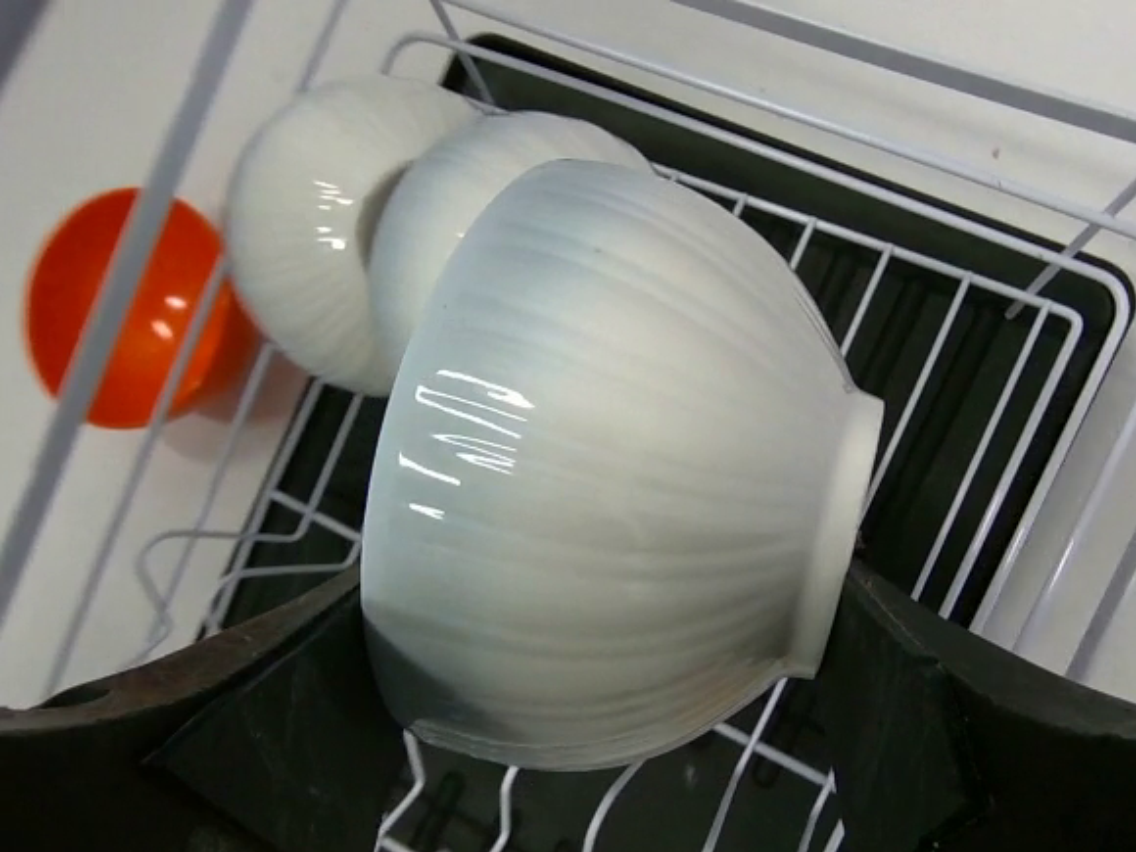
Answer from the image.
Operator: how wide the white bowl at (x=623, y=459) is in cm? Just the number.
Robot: 7.1
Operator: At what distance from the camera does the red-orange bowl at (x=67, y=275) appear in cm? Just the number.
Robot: 37.2
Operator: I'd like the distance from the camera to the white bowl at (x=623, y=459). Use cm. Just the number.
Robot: 10.3
